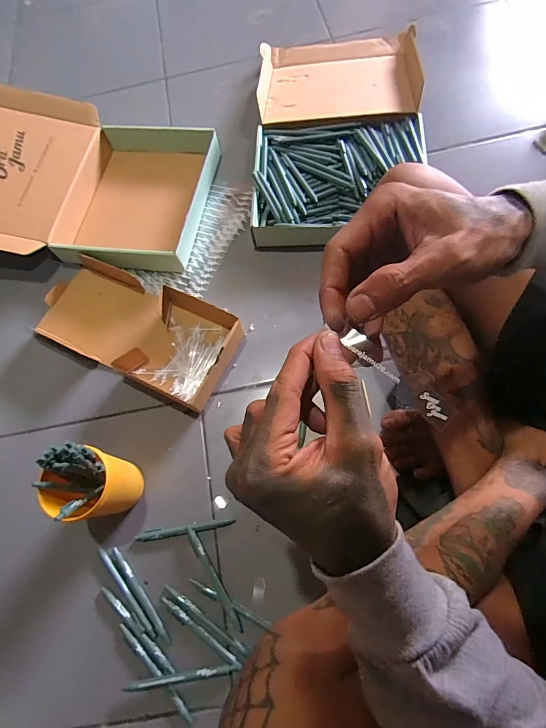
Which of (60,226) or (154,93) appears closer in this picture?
(60,226)

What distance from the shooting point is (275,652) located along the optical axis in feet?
0.806

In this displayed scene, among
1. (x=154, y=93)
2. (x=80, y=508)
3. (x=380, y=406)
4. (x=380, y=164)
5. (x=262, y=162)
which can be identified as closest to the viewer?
(x=80, y=508)

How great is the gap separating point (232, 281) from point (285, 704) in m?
0.572

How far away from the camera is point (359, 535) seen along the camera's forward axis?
18.7 cm

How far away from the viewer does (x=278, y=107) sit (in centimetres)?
74.1

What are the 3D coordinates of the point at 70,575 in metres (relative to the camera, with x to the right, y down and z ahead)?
(-0.291, 0.304, 0.514)

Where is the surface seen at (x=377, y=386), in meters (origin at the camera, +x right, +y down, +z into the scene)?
(0.161, 0.034, 0.562)

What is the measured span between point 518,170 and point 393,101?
0.880 ft

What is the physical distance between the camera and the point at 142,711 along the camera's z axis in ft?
1.438

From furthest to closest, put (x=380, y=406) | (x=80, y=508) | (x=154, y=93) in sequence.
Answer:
(x=154, y=93), (x=380, y=406), (x=80, y=508)

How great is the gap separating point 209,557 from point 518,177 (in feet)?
2.810

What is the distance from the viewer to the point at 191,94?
0.838 meters

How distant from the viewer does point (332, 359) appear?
202 millimetres

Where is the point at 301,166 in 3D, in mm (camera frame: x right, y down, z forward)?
(52, -366, 696)

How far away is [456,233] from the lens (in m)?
0.206

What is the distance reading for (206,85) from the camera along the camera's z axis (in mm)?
841

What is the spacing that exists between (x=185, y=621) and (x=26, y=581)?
0.786 feet

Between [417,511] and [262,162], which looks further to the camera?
[262,162]

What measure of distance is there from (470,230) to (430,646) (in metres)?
0.219

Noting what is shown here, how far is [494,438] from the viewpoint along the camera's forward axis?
0.416m

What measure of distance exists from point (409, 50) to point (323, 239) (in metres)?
0.471

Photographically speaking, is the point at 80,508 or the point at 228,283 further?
the point at 228,283
